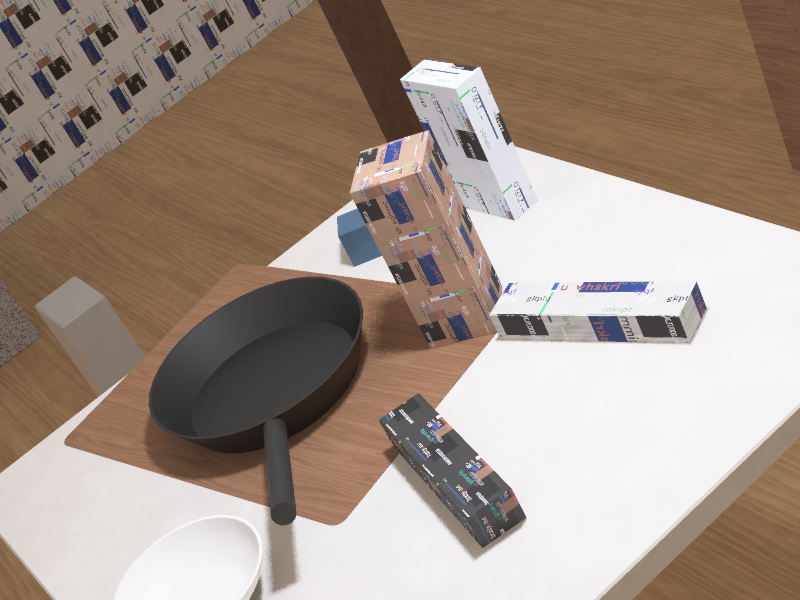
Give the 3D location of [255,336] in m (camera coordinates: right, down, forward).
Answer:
(-0.156, 0.039, 1.559)

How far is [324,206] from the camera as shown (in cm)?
359.1

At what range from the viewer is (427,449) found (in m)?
1.243

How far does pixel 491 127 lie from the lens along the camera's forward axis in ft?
4.895

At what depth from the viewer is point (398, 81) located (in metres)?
2.807

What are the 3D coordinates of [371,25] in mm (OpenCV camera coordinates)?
(-54, -519, 2739)

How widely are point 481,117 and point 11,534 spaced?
638 millimetres

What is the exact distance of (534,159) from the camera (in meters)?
1.625

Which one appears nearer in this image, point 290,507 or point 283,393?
point 290,507

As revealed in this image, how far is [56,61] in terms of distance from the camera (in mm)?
4263

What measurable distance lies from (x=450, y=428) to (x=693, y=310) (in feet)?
0.783

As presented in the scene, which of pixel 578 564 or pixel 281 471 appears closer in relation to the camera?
pixel 578 564

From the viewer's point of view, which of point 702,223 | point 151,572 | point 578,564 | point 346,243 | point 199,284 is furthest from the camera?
point 199,284

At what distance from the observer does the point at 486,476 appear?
1.185 metres

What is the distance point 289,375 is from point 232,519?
0.233 meters

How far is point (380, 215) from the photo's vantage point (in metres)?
1.329

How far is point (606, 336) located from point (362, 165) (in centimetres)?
27.5
